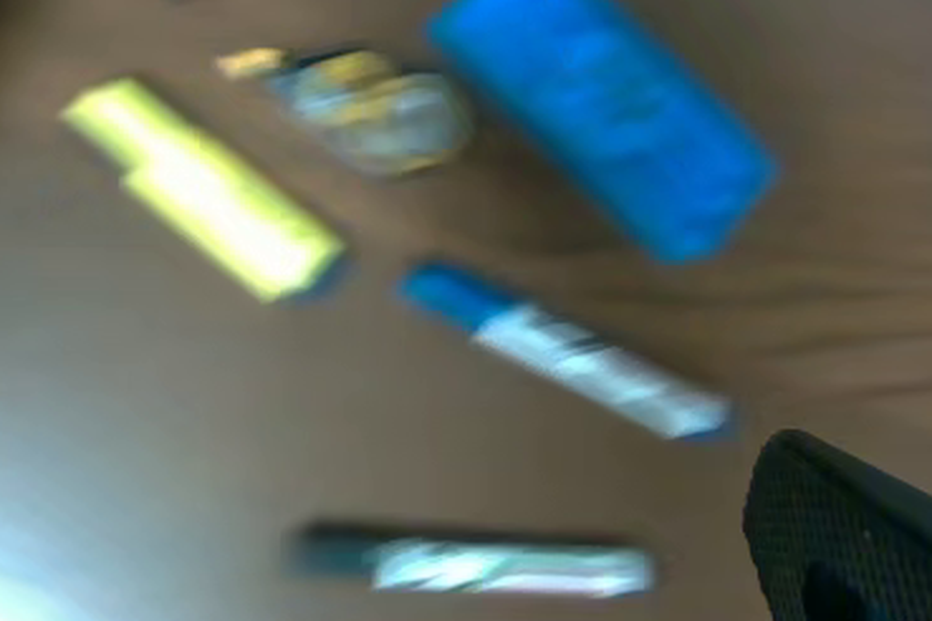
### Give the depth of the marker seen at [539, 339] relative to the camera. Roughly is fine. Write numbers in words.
Thirty-two centimetres.

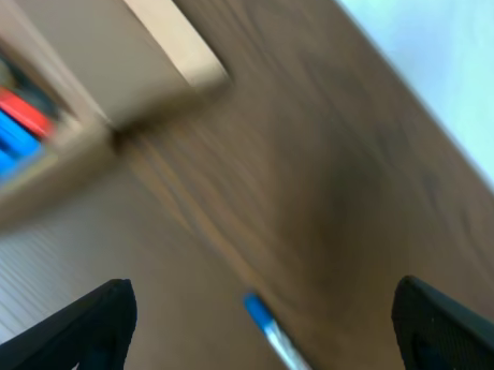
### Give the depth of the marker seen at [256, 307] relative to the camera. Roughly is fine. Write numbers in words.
Thirty-six centimetres.

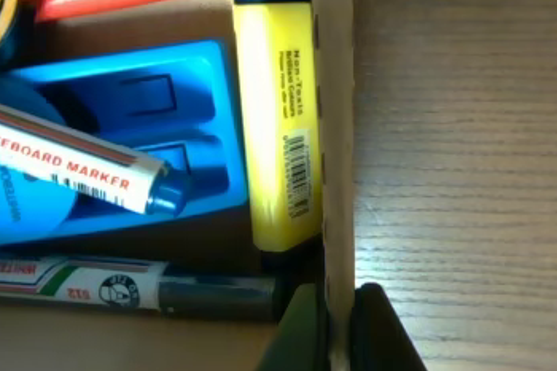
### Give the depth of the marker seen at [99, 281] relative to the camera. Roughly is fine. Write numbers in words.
Sixteen centimetres.

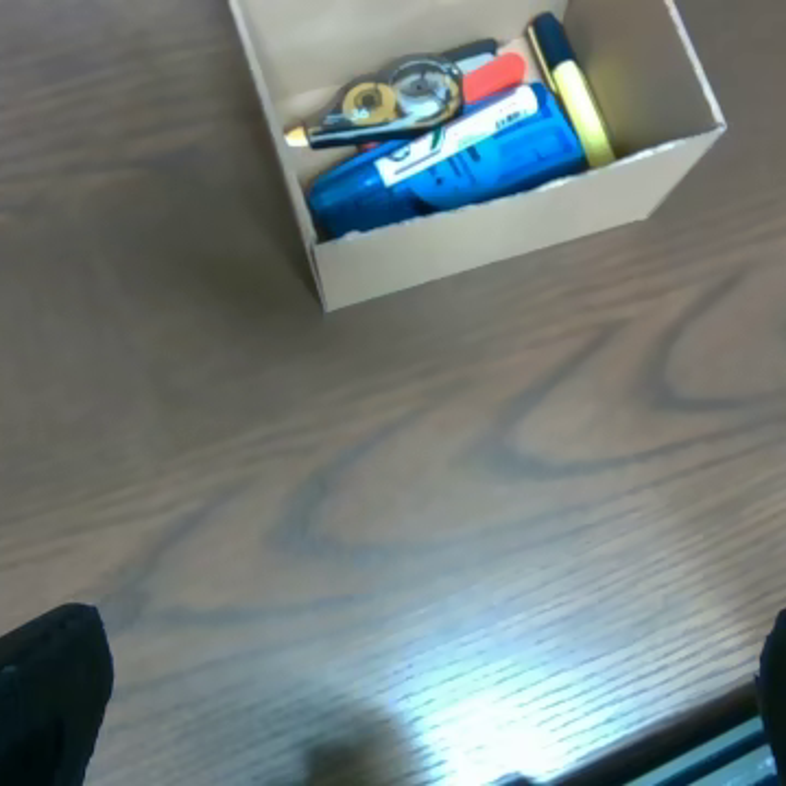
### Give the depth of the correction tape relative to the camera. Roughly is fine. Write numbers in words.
Thirty-seven centimetres.

